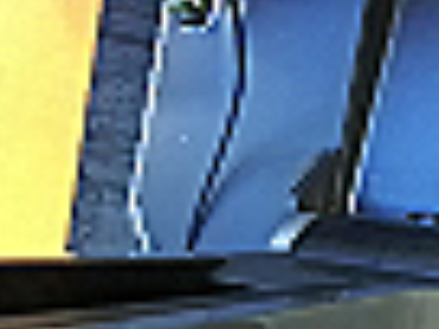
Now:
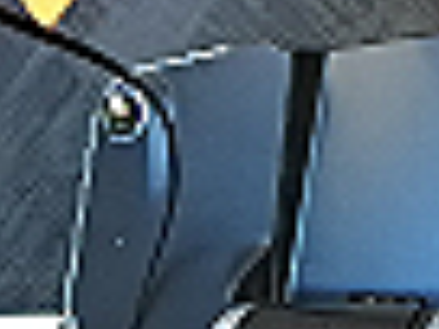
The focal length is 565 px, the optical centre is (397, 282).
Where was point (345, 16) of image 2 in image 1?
hidden
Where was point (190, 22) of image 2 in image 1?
hidden
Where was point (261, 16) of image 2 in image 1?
hidden
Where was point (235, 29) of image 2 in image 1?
hidden
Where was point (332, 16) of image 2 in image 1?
hidden
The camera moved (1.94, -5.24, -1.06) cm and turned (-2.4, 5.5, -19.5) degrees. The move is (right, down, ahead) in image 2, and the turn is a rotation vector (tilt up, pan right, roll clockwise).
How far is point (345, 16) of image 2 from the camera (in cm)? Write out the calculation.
Same point in image 1: hidden, so can't triangulate
Depth ≈ 79.7 cm
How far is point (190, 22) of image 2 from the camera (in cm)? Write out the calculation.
Same point in image 1: hidden, so can't triangulate
Depth ≈ 86.9 cm
